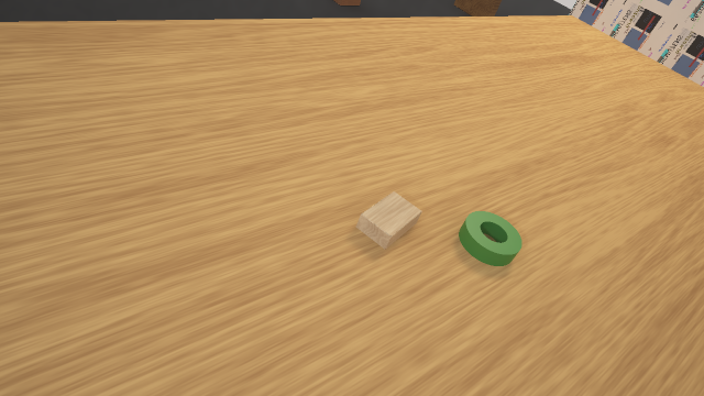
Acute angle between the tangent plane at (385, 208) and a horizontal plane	0°
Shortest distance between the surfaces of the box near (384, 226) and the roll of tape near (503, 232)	2.0 inches
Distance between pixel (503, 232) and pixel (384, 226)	5.8 inches
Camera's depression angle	39°
